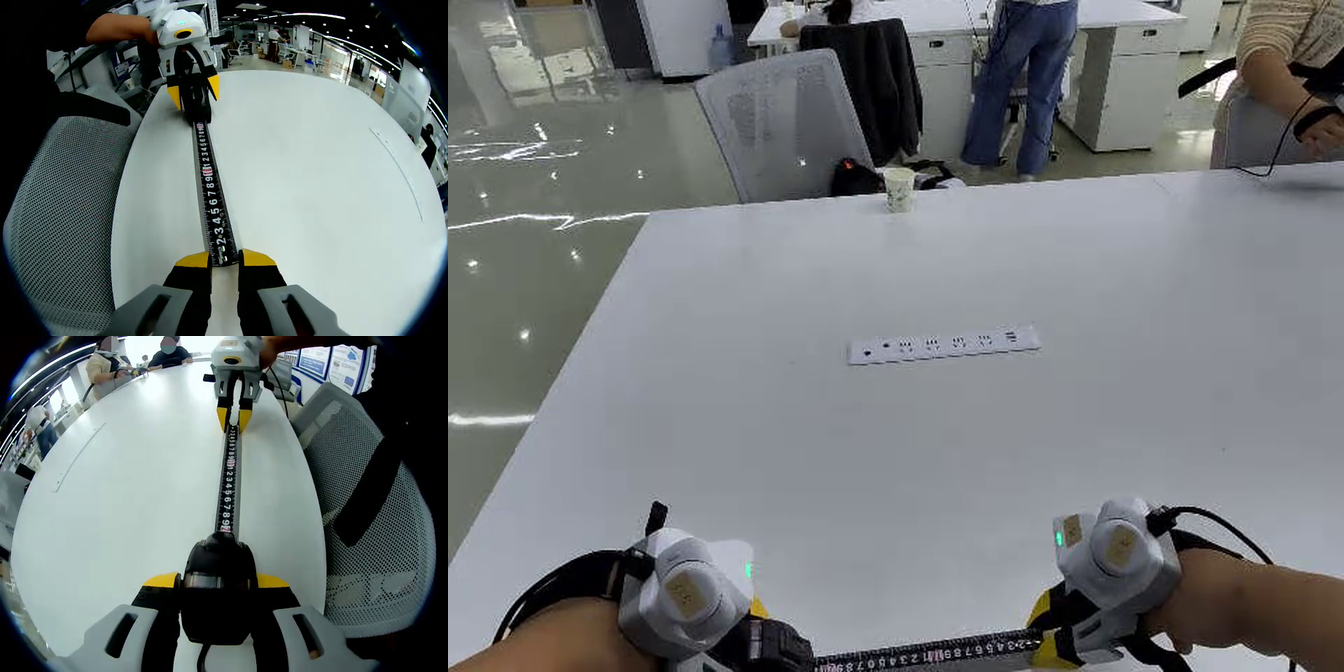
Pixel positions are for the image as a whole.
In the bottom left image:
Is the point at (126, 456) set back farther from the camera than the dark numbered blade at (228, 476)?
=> yes
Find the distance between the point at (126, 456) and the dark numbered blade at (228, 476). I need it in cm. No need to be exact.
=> 21 centimeters
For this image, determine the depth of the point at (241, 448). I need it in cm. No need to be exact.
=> 24 centimeters
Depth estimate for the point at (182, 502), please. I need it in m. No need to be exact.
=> 0.19 meters
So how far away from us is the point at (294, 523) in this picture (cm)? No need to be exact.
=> 18 centimeters
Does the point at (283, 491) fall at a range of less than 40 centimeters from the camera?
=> yes
